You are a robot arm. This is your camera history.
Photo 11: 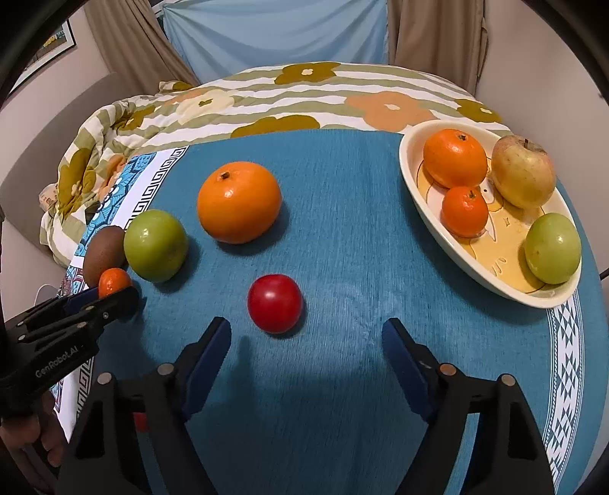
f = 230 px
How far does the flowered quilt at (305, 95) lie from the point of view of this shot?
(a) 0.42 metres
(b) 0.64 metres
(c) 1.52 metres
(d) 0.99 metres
(b)
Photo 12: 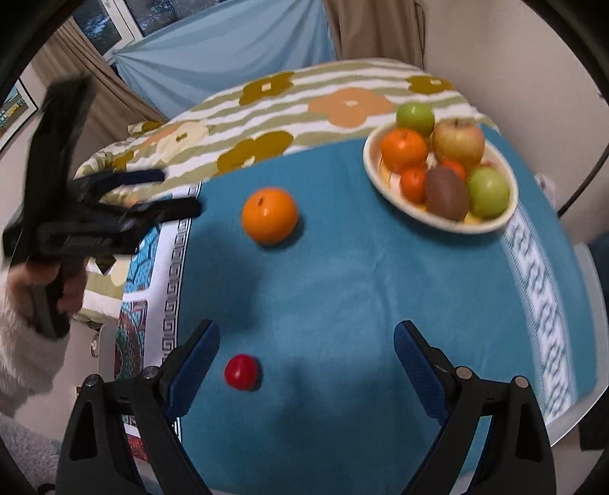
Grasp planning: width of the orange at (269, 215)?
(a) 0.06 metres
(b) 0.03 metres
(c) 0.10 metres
(a)
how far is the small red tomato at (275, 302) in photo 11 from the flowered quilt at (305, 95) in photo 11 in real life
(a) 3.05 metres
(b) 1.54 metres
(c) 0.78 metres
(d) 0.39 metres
(c)
